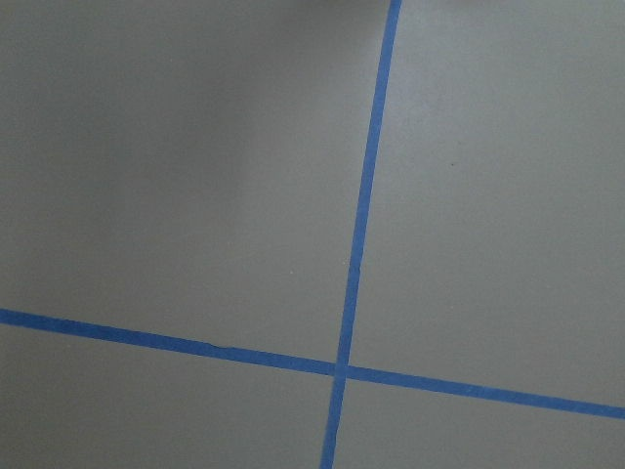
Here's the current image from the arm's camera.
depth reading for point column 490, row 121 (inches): 16.1
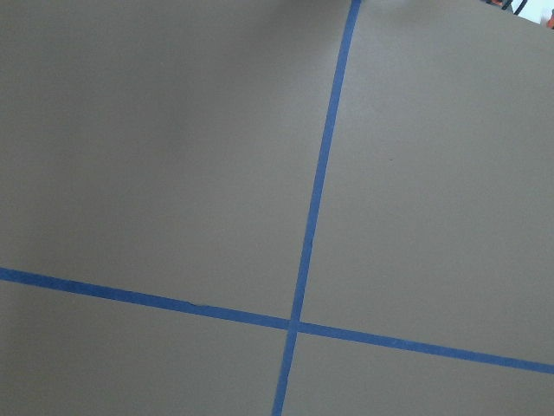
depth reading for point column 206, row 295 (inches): 14.6
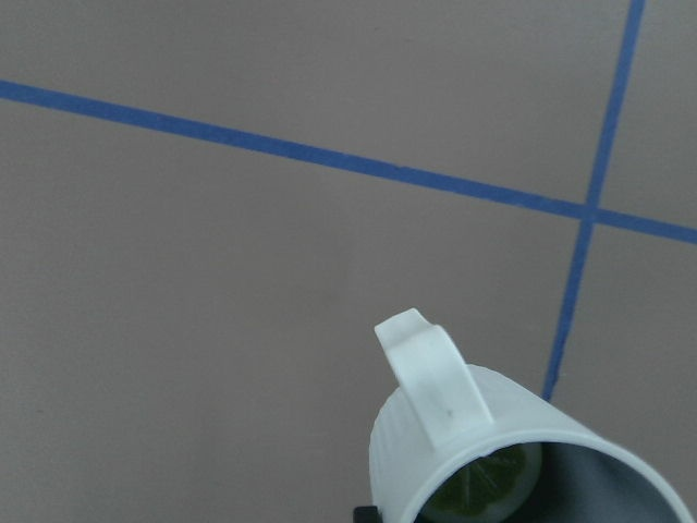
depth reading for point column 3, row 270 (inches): 11.5
